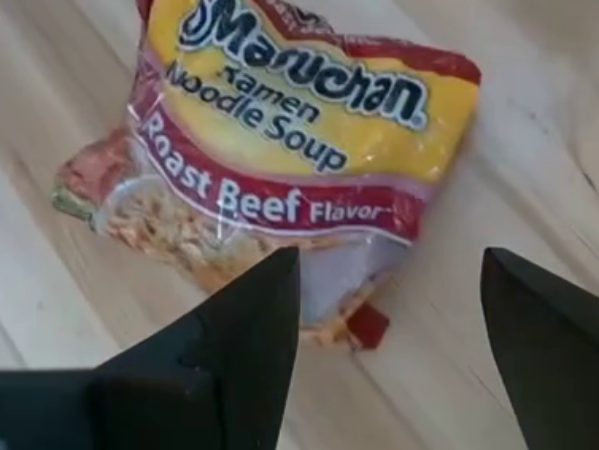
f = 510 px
Q1. How distant is the dark red Roast Beef packet at 291,132 from the gripper fingertips?
A1. 6.2 cm.

